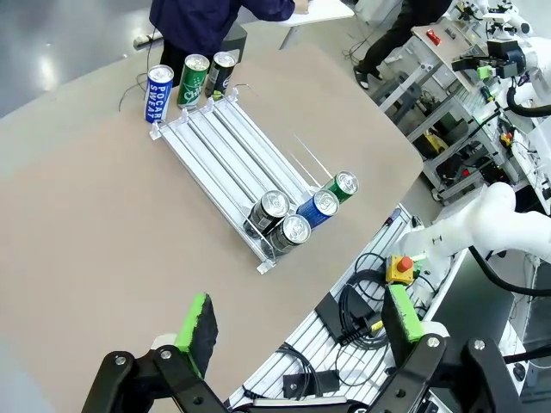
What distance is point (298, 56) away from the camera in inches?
36.87

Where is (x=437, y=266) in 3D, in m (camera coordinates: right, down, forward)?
(0.509, 0.175, 0.876)

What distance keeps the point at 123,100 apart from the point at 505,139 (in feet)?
8.327

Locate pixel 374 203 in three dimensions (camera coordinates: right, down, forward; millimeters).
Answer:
(265, -19, 800)

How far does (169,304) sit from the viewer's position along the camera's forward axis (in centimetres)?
51.4

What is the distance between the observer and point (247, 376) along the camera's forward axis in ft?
1.684

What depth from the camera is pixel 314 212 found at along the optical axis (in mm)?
554

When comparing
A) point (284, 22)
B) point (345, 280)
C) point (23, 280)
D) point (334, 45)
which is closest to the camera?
point (23, 280)

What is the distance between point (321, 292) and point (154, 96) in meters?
0.528

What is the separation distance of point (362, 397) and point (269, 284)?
0.458m

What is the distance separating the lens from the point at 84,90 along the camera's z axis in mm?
1549

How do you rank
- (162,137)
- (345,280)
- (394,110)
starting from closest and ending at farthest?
(162,137)
(345,280)
(394,110)

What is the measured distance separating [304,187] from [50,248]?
0.553 metres

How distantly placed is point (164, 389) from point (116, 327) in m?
0.454

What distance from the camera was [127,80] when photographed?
169.3 cm

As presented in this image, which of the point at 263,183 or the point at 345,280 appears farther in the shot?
the point at 345,280

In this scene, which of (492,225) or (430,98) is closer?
(492,225)

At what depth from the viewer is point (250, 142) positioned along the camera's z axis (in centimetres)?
70.7

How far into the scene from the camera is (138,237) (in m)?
0.536

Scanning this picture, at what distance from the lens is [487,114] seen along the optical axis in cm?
181.9

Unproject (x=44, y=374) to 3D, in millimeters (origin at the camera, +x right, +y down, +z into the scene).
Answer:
(-394, 280, 371)

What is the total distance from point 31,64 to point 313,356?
229.5cm

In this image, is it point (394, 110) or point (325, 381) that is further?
point (394, 110)
